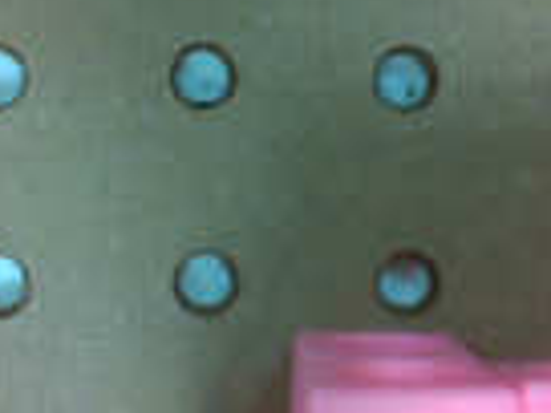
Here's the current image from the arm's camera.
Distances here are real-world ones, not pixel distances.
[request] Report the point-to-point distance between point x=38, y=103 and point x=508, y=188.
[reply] about 5.9 centimetres
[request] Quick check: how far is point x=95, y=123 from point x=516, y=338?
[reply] about 5.9 centimetres
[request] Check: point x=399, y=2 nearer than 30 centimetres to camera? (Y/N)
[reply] Y
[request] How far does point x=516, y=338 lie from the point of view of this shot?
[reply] about 15.5 centimetres
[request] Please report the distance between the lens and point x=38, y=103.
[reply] about 15.1 centimetres
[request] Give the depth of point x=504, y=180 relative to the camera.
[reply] about 15.4 centimetres
